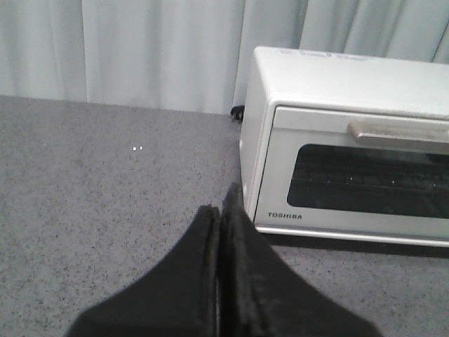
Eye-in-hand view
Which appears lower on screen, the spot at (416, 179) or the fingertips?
the fingertips
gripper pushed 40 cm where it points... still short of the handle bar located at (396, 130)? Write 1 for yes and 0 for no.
0
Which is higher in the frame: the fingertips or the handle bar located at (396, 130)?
the handle bar located at (396, 130)
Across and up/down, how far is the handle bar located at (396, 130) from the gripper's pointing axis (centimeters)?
right: 16.5 cm / down: 2.2 cm
